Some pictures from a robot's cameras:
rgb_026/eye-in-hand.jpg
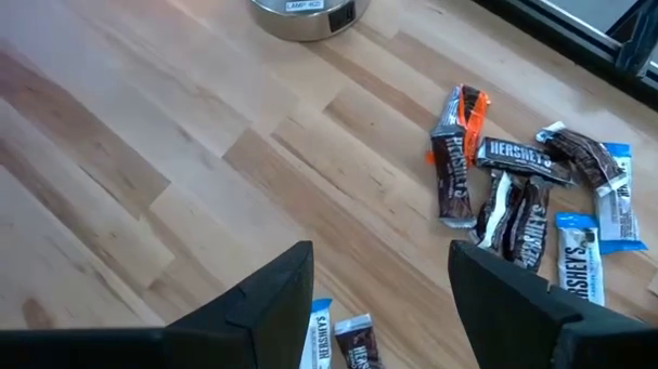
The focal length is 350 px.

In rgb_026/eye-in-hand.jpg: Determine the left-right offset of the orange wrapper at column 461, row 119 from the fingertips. The lateral move that lines the hand up with the orange wrapper at column 461, row 119 is 0.082m to the right.
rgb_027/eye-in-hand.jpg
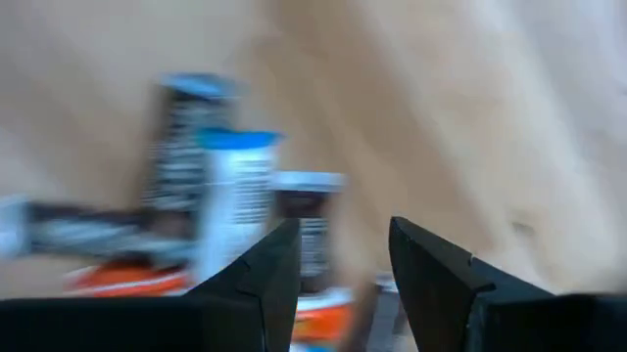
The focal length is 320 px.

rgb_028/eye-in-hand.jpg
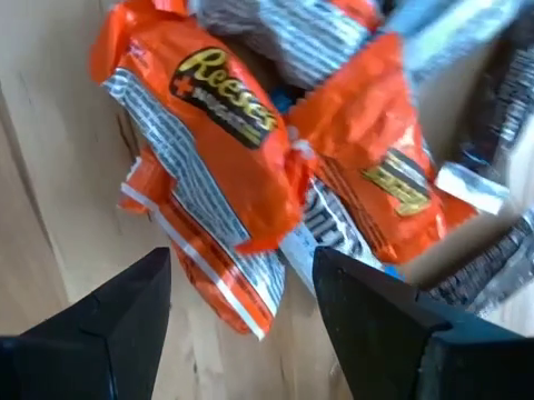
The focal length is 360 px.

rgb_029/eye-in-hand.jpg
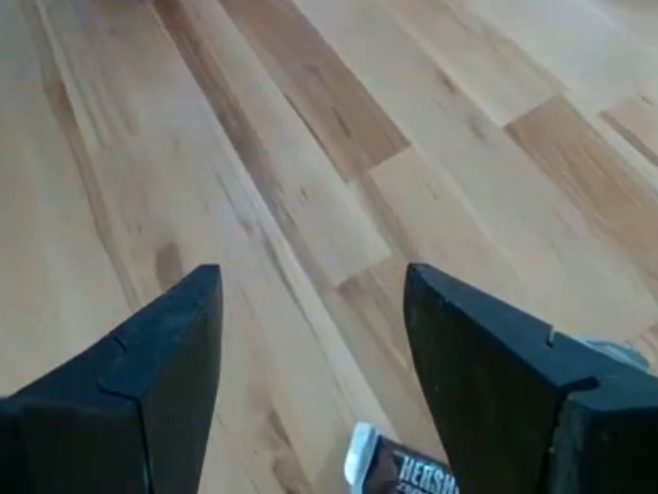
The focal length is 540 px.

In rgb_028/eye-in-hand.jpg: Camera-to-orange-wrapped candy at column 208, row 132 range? The orange-wrapped candy at column 208, row 132 sits 0.098m from the camera.
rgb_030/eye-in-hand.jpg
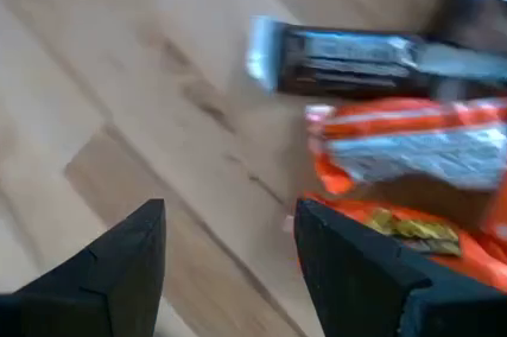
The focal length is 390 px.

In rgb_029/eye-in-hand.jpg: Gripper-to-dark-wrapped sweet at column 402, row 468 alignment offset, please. The end effector points straight at the dark-wrapped sweet at column 402, row 468 after shifting 0.043m to the right and 0.128m down.
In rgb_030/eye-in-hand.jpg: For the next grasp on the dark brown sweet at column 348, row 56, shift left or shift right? To center on the dark brown sweet at column 348, row 56, the arm must translate right.
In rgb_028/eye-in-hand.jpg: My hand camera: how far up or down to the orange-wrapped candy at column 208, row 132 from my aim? The vertical component of the orange-wrapped candy at column 208, row 132's offset from the gripper axis, in the wrist image, is 0.038m up.
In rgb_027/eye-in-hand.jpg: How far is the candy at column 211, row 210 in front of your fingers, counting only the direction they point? Projected onto the approach axis, the distance from the fingertips to the candy at column 211, row 210 comes to 0.034m.
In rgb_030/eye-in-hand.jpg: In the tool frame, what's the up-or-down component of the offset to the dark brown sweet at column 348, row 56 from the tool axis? Aligning the fingers with the dark brown sweet at column 348, row 56, as seen in the wrist camera, takes a vertical move of 0.038m up.
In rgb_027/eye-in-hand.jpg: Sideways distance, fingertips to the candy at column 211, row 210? Relative to the jaws, the side-to-side position of the candy at column 211, row 210 is 0.060m to the left.
